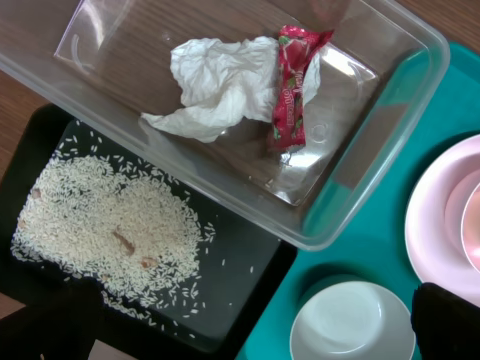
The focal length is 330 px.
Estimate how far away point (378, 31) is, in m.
0.291
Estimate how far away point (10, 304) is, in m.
0.349
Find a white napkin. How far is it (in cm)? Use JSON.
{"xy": [225, 73], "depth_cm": 28.6}
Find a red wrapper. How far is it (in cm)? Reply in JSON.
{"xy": [301, 41], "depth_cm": 29.4}
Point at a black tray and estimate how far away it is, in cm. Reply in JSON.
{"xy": [245, 245], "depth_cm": 34.3}
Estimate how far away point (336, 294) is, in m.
0.344
